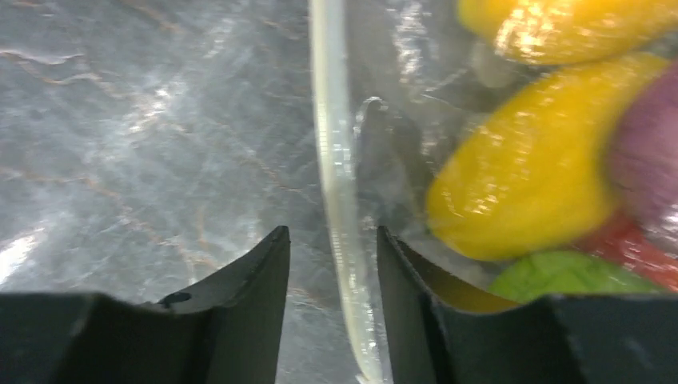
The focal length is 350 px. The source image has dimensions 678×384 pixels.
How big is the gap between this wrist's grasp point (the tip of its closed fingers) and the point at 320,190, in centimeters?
3.3

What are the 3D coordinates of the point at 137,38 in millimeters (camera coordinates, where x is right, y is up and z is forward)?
(-90, 69, 153)

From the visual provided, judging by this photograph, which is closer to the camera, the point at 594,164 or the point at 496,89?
the point at 594,164

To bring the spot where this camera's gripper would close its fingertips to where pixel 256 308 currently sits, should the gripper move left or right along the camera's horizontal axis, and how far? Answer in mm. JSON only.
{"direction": "left", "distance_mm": 19}

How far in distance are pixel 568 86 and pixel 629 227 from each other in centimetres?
5.5

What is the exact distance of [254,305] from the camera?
0.086 metres

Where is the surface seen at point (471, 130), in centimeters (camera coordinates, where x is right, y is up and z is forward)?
(6.5, 3.1, 16.7)

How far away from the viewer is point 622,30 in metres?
0.116

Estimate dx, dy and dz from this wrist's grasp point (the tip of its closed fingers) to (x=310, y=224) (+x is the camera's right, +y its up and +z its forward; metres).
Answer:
(-0.012, 0.001, 0.030)

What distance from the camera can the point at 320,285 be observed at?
18.9 centimetres

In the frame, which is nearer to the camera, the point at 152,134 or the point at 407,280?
the point at 407,280

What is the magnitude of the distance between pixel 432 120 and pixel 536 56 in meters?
0.050

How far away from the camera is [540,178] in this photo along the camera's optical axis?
0.124 m

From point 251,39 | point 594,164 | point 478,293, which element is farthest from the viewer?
point 251,39

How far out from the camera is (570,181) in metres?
0.121

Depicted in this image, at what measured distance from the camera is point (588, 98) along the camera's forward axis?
0.121 meters

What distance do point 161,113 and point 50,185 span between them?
0.065 meters

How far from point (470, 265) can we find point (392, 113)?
3.23 inches

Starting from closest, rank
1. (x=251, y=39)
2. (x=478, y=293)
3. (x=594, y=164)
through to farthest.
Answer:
1. (x=478, y=293)
2. (x=594, y=164)
3. (x=251, y=39)

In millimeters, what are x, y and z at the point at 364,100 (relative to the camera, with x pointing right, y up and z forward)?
(13, 44, 165)

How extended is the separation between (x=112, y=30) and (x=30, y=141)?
2.57 inches

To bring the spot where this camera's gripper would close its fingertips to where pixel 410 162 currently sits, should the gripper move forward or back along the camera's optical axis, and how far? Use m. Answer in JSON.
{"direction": "forward", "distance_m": 0.022}

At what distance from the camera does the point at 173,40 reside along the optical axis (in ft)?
0.508

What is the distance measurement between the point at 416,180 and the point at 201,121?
108 millimetres

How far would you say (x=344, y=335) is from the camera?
0.646 feet

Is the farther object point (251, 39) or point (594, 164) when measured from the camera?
point (251, 39)

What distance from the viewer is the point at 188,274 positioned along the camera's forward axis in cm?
18.1
